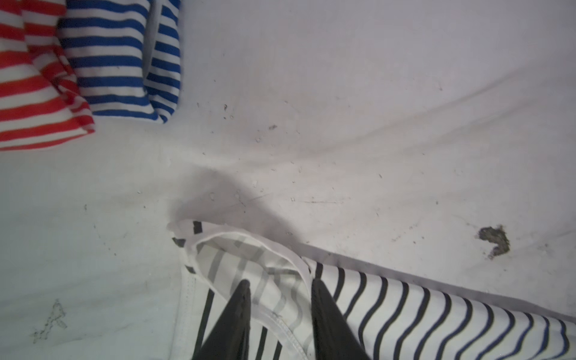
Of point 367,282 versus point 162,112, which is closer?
point 162,112

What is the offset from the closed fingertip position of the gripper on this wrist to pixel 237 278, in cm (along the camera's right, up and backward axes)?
(-3.2, -1.6, -5.0)

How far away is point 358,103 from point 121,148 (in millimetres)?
170

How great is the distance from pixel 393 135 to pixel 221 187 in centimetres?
13.1

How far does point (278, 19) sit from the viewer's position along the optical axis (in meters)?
0.132

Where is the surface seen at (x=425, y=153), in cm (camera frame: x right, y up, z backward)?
(10.4, 1.7, -14.9)

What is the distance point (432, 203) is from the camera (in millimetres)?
156

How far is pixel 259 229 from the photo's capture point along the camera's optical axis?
15.7cm

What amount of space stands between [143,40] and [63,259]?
0.168 m

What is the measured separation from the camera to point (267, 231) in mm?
157

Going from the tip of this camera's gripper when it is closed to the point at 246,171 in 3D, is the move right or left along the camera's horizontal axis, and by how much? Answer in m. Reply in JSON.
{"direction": "left", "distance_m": 0.026}

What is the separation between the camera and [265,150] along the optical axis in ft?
0.481

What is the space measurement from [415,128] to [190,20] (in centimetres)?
16.7

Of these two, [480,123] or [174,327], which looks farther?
[174,327]

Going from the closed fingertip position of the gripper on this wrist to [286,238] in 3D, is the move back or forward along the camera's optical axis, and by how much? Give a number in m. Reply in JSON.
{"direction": "forward", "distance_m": 0.065}

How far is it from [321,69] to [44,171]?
21.0 centimetres

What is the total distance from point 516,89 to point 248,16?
7.53 inches

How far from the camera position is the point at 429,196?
0.507ft

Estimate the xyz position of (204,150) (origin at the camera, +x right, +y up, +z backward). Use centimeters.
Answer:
(-5.7, 1.8, -14.6)

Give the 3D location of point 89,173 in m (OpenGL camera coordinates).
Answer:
(-0.141, 0.003, -0.147)

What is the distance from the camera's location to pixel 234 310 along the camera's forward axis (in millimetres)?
74

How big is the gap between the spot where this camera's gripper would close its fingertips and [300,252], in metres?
0.068

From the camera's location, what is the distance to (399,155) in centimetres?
14.9

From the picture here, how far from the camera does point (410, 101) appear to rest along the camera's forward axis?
0.467 ft
